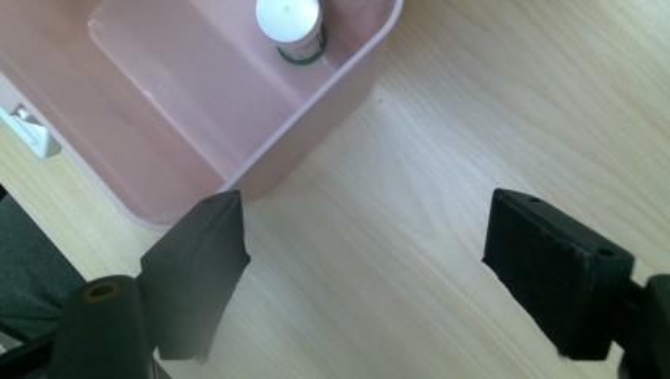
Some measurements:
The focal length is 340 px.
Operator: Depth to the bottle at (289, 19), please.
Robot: 0.211 m
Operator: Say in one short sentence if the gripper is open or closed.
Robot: The gripper is open.
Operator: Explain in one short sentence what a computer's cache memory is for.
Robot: Cache memory keeps frequently used data close to the processor so it can be accessed faster.
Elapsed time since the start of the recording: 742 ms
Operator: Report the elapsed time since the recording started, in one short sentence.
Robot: The elapsed time is 742 ms.
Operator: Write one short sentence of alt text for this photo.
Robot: A black gripper hovers above a light wooden surface beside a pink plastic bin with a small white-topped item inside.
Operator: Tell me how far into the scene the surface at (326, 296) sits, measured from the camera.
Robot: 0.274 m
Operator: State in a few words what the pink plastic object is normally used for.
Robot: Storing or holding things
